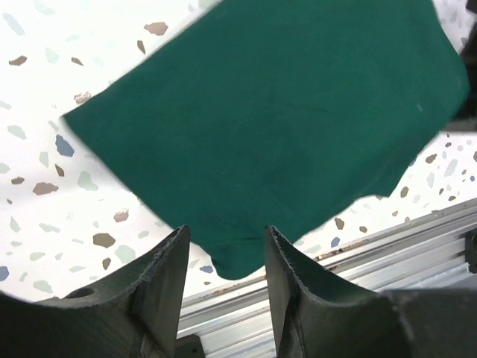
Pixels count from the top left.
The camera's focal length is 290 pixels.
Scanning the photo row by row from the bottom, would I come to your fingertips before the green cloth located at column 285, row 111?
Yes
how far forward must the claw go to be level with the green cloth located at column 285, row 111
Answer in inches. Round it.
7 inches
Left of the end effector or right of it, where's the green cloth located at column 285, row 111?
Right
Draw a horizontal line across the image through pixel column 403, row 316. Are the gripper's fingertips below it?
No
